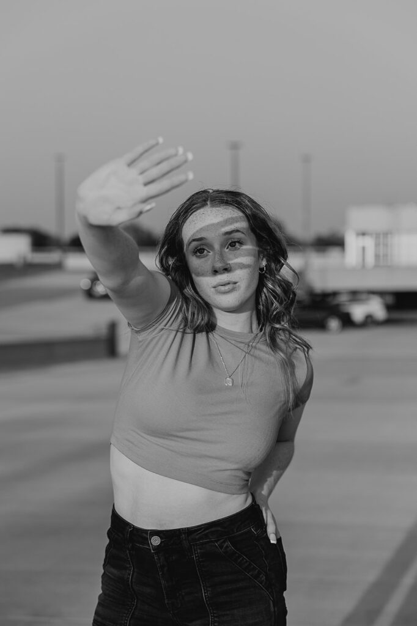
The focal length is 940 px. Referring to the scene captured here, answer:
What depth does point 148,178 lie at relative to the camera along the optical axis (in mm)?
2025

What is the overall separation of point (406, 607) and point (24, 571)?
6.84 ft

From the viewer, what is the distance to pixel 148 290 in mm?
2283

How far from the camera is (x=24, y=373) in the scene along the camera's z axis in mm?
17750

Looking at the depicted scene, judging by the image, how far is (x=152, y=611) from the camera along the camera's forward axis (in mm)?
2402

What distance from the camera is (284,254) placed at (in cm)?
261

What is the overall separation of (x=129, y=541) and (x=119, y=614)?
7.6 inches

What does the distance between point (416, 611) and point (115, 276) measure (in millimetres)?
3165

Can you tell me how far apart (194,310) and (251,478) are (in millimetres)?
543

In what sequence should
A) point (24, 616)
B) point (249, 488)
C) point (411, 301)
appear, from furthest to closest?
point (411, 301), point (24, 616), point (249, 488)

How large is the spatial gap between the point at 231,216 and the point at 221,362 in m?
0.38

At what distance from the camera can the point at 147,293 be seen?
90.0 inches

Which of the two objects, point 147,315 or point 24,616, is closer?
point 147,315

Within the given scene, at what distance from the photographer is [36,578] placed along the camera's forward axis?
16.8 feet

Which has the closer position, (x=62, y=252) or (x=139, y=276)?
(x=139, y=276)

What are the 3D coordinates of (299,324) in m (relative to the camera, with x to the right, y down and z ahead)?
(0.27, 0.03, 2.76)

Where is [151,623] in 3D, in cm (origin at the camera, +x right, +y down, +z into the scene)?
(-14, 79, 241)

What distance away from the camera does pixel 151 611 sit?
2.40 metres

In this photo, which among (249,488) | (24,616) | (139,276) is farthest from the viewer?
(24,616)

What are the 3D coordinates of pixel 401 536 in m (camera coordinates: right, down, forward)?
(1.22, 1.41, 5.96)

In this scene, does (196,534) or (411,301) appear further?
(411,301)

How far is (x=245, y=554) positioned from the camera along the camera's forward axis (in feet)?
7.90

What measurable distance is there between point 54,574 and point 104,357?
16.7 meters
